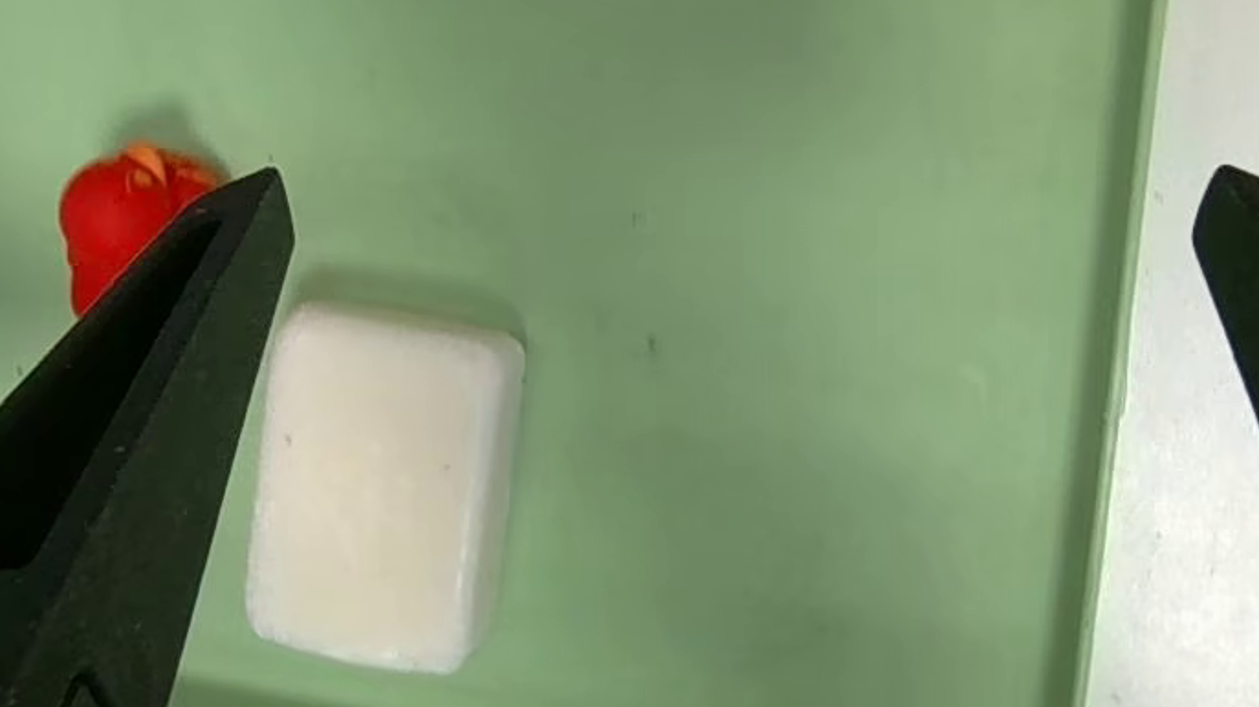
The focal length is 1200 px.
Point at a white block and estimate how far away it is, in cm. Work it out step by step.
Position in the image: (394, 391)
Opposite edges: (355, 662), (402, 317)
Size in pixels = √((402 - 355)² + (662 - 317)²) = 348 px
True size ≈ 8.5 cm
Distance from the camera = focal length · true size / size in pixels = 1200 · 8.5 / 348 = 29.3 cm
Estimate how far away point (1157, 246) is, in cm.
28.0
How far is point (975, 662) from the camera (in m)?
0.288
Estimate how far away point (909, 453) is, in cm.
28.9
